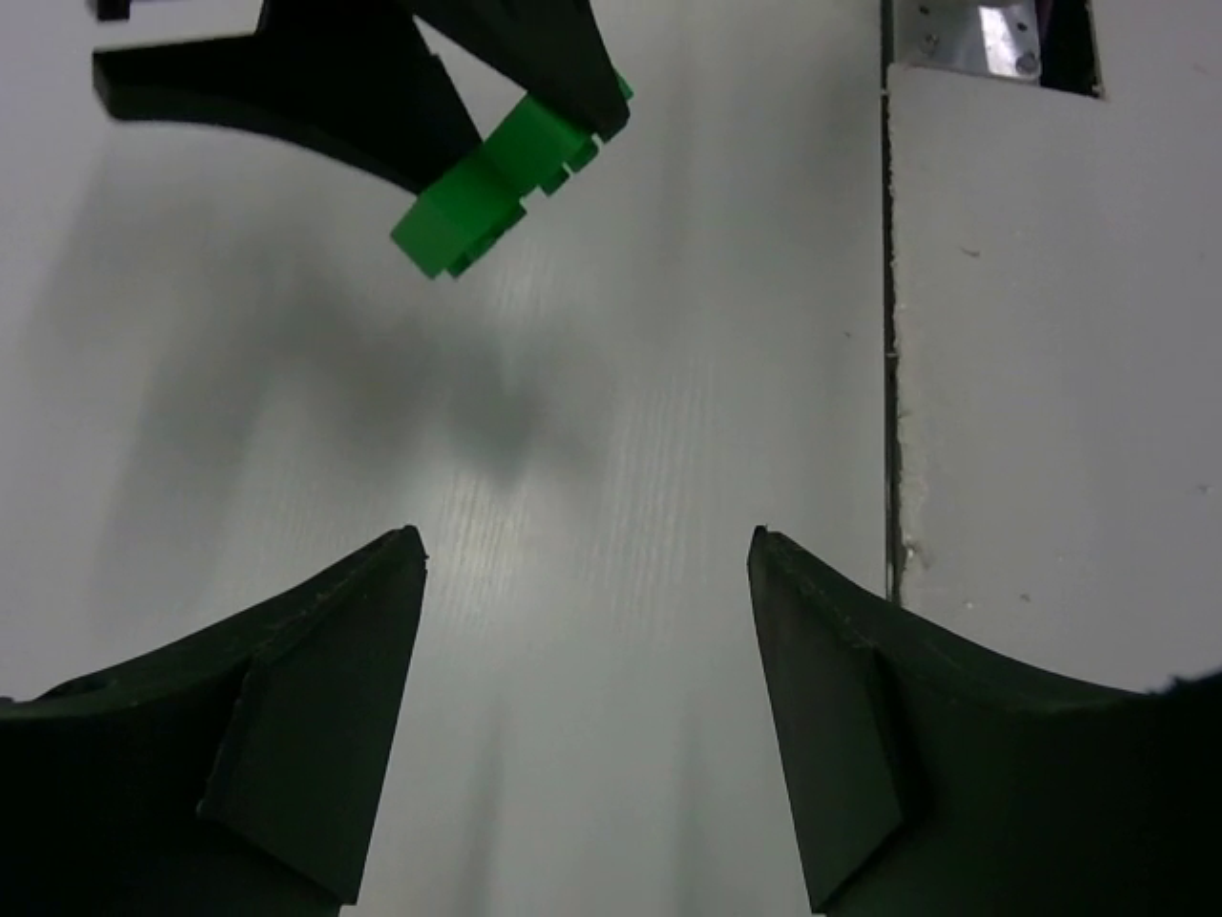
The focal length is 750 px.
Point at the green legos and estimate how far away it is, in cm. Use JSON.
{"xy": [505, 184], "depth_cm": 21.9}
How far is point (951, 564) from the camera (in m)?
0.332
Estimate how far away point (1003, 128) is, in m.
0.417
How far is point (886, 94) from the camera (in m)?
0.420
